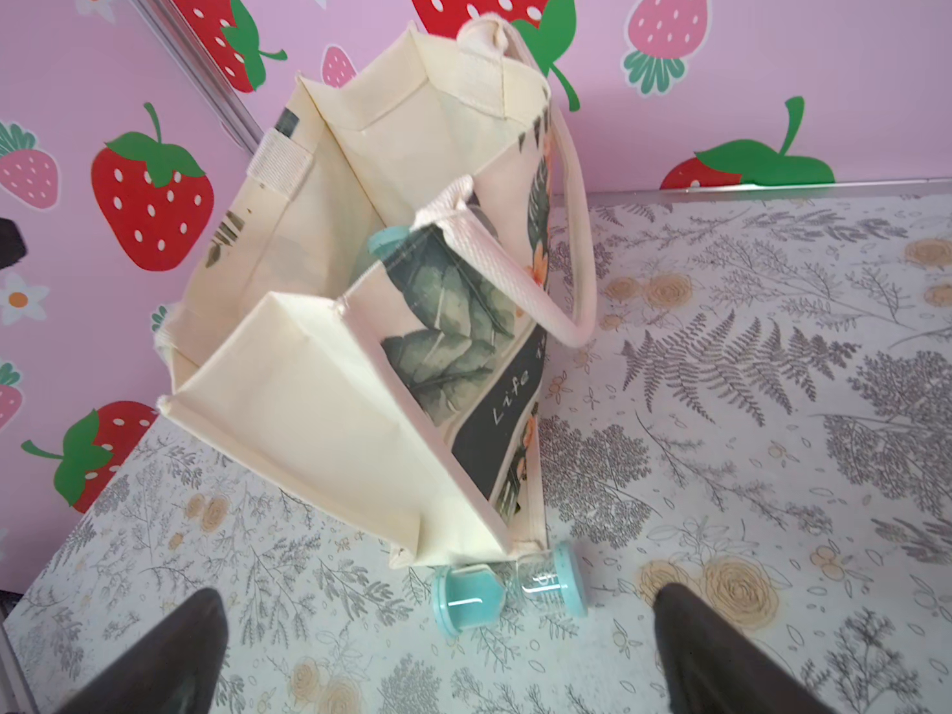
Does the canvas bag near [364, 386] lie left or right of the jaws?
left
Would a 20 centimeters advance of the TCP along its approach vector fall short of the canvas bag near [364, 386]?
no
